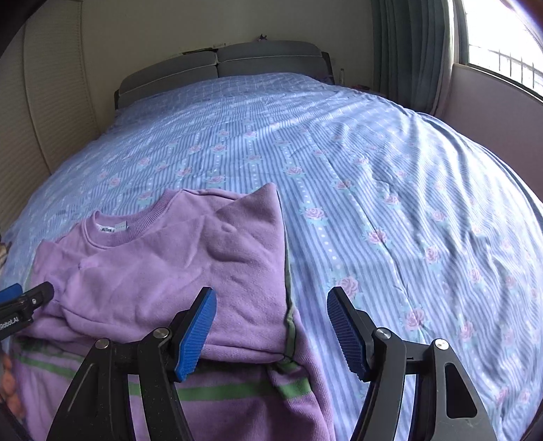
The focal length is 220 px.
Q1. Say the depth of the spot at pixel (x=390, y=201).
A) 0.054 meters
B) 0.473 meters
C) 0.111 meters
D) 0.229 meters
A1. D

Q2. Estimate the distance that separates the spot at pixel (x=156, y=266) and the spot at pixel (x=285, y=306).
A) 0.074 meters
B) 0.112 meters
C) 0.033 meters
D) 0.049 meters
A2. B

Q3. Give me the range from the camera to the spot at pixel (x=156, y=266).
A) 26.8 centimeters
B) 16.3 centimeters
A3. B

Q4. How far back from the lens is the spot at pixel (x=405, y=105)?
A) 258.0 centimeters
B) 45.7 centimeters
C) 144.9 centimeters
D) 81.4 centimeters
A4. C

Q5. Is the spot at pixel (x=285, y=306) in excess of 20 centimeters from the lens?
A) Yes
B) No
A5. B

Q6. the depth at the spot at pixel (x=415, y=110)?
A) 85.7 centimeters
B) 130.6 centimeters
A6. B

